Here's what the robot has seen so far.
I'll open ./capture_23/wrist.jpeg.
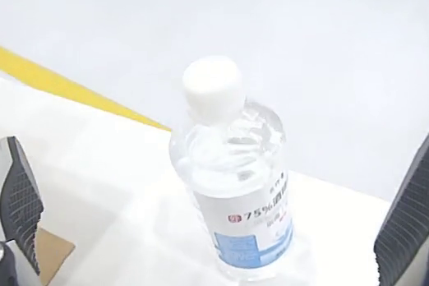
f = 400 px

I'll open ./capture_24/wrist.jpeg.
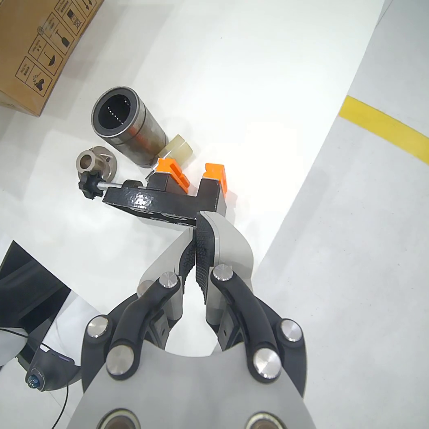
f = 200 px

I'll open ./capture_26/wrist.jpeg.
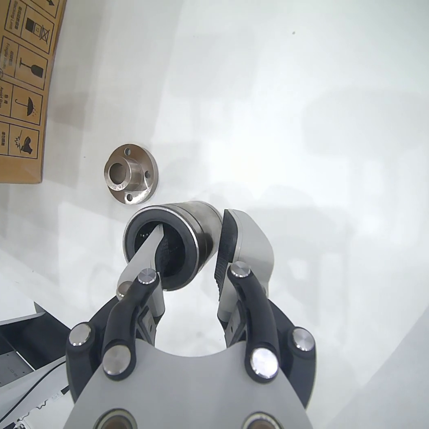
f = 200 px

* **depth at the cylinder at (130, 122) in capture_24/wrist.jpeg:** 17 centimeters
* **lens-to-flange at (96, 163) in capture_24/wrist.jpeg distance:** 23 centimeters
